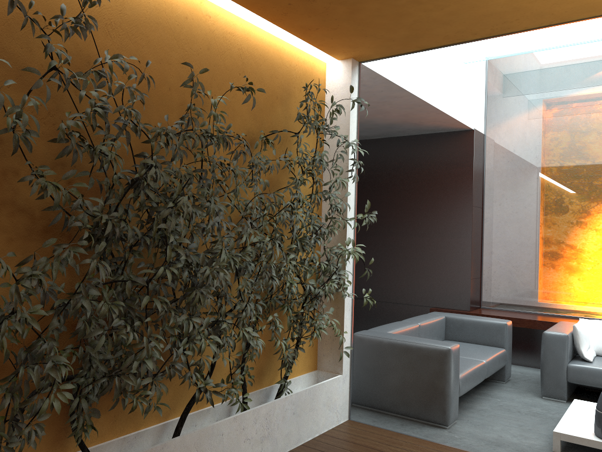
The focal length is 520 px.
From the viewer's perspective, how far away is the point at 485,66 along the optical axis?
7277 millimetres

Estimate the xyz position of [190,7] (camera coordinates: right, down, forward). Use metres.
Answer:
(-0.68, -1.34, 3.20)

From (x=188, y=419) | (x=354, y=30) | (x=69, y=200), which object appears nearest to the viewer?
(x=69, y=200)

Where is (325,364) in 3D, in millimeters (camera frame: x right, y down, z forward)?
(208, 1148, 4342)

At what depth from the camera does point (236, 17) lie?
3.53 metres

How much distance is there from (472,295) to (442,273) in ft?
1.56

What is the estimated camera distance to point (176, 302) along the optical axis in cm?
298

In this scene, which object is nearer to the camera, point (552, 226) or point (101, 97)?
point (101, 97)

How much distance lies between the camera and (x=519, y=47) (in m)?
6.15

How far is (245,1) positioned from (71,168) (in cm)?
157

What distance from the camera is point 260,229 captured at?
3.22 m

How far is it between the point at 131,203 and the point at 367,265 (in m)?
5.28

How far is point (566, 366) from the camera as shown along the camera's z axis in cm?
501

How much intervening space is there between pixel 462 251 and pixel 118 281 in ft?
17.9

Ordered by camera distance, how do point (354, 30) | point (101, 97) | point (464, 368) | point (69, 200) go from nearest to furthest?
point (69, 200), point (101, 97), point (354, 30), point (464, 368)

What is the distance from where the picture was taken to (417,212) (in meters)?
7.30

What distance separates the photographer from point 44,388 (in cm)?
212

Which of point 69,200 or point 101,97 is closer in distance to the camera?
point 69,200

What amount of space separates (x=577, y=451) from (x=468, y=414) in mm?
944

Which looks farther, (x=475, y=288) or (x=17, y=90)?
(x=475, y=288)

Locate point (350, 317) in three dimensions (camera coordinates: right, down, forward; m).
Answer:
(0.41, 0.76, 4.33)

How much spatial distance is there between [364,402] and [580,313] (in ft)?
11.5

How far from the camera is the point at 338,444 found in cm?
380
